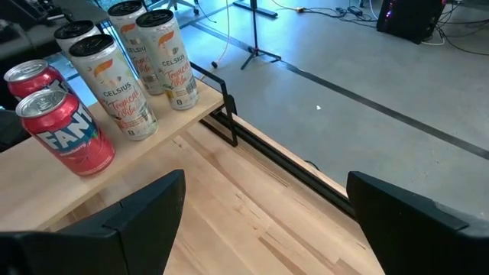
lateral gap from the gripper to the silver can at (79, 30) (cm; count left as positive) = 25.1
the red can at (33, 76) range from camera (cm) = 33.8
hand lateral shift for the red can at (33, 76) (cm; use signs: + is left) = 31.1
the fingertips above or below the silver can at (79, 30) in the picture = below
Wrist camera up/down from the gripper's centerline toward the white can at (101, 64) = up
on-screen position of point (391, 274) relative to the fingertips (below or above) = below
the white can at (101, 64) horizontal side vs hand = left
